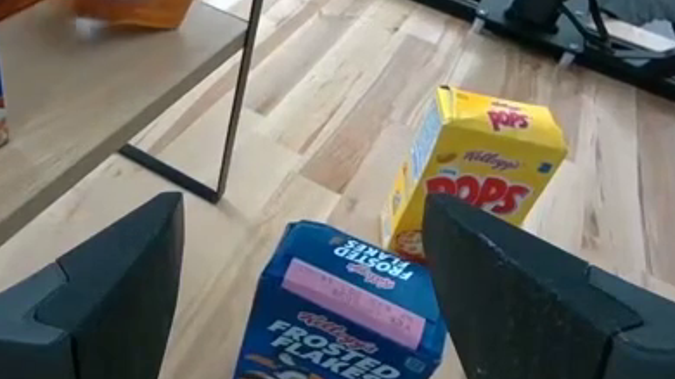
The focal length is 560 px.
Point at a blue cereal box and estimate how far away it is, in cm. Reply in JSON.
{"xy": [338, 360], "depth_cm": 22.4}
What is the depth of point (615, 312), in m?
0.06
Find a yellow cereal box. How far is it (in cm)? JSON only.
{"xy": [488, 151], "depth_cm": 32.2}
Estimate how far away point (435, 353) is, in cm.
20.4
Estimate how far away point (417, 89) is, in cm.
56.2
